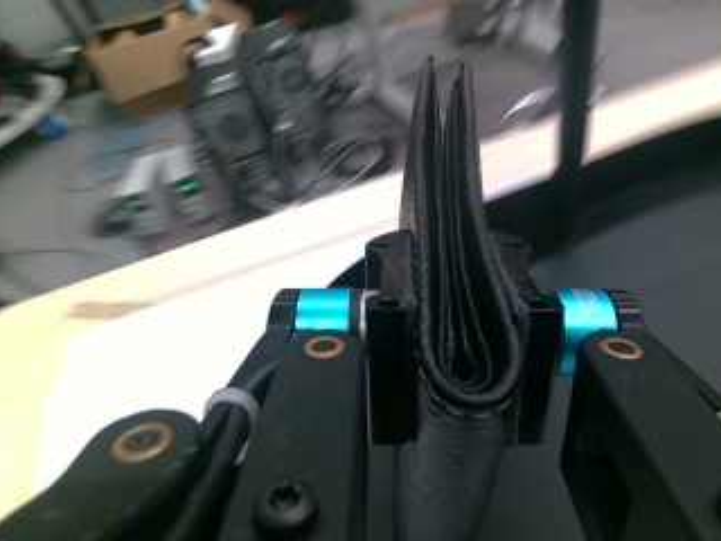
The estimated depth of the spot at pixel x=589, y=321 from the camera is 0.08 m.
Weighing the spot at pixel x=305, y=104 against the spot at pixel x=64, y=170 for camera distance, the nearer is the spot at pixel x=305, y=104.
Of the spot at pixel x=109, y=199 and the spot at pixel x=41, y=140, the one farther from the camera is the spot at pixel x=41, y=140.
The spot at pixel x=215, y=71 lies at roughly 1.34 m from the camera.
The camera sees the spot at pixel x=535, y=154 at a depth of 0.28 m.
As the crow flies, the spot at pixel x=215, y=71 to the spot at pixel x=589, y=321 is 1.44 m.
